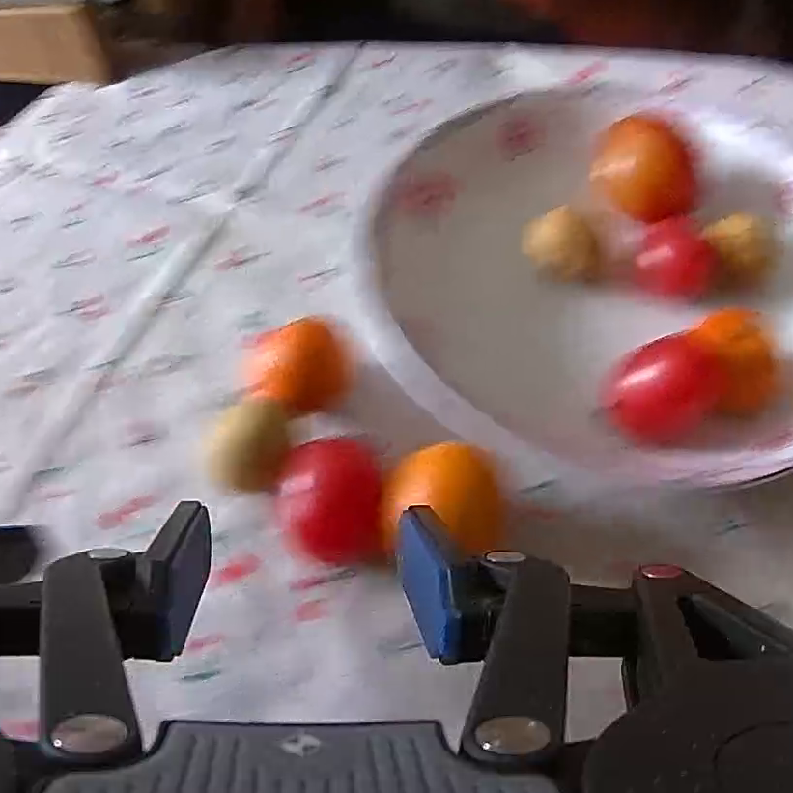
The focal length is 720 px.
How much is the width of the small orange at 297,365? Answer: about 0.032 m
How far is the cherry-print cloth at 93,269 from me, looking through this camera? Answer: about 0.298 m
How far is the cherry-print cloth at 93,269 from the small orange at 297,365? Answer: about 0.128 m
